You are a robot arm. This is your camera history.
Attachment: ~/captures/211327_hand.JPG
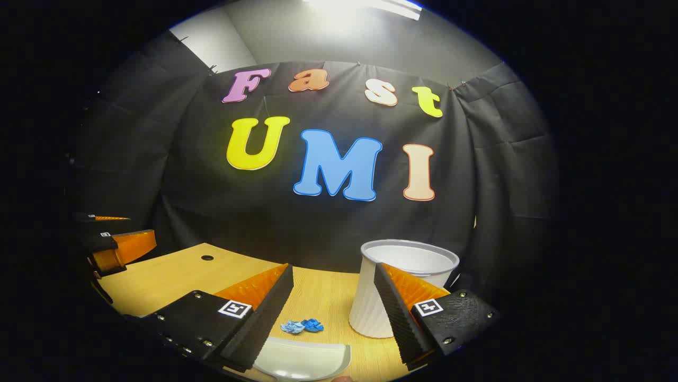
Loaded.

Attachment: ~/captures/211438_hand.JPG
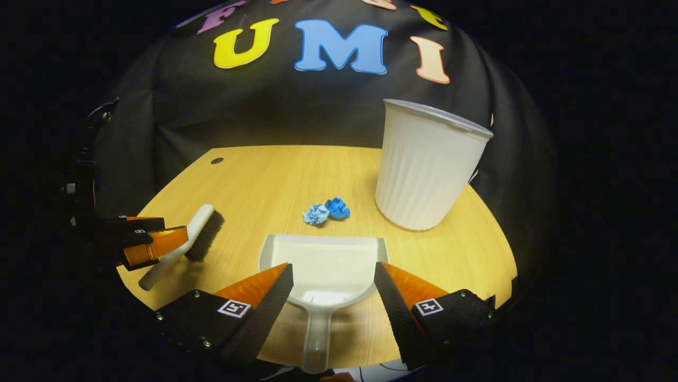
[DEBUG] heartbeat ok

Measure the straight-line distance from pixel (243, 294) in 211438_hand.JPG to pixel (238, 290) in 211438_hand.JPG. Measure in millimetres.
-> 7 mm
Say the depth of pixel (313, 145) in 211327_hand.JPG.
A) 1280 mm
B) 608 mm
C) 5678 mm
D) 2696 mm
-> B
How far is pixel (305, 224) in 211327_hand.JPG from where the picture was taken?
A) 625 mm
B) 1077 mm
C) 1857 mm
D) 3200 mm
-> A
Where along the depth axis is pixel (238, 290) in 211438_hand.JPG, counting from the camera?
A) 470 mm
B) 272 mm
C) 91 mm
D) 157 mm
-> C
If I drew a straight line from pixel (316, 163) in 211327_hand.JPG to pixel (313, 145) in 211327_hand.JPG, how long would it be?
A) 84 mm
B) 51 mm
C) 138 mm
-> A
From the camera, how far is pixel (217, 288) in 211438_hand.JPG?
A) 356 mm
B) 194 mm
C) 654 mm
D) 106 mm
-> B
